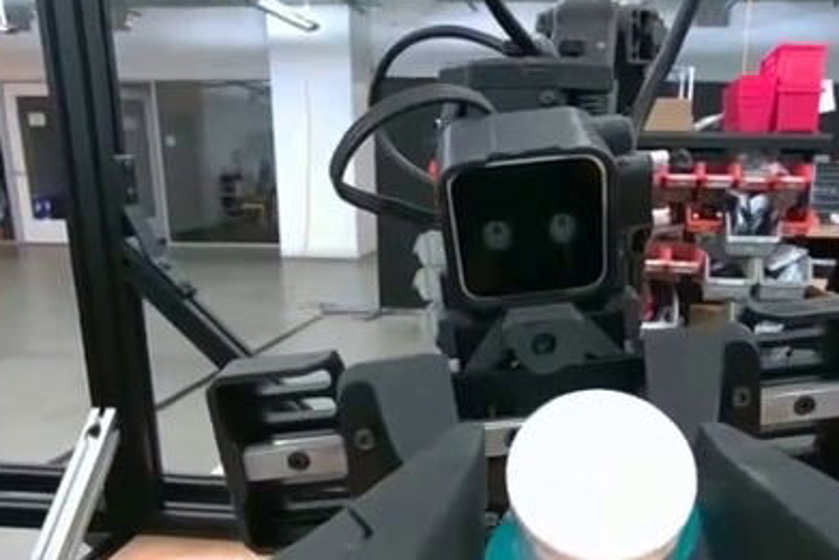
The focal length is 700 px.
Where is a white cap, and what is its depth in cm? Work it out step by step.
Pixel: (601, 464)
Edge pixels: (507, 477), (696, 477)
Apparent span = 696 - 507 = 189 px
Real span ~ 2.3 cm
Depth = focal length * real span / apparent span = 700 * 2.3 / 189 = 8.5 cm
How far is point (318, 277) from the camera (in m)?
5.11
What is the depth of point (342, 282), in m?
5.03
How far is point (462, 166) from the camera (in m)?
0.18
